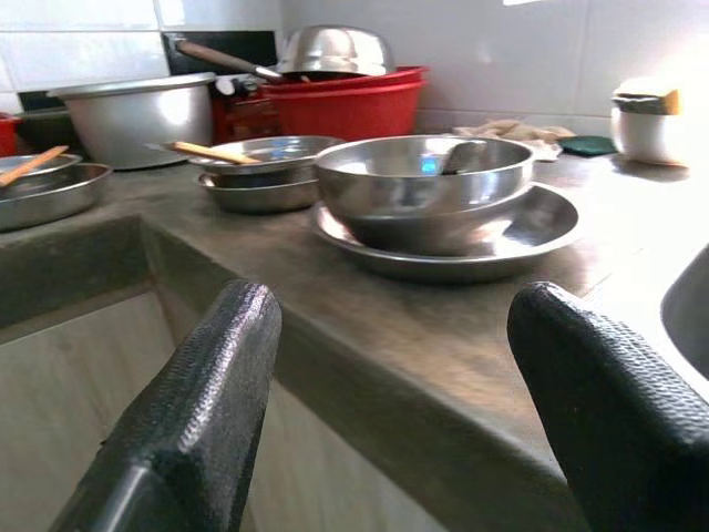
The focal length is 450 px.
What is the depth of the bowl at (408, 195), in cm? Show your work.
Real size: about 12.0 cm
Edges: (321, 195), (520, 195)
Size in the image = 520 - 321 = 199 px
Depth = focal length * real size / size in the image = 450 * 12.0 / 199 = 27.1 cm
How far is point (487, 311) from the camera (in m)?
0.238
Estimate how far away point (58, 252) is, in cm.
43.2
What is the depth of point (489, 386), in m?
0.185
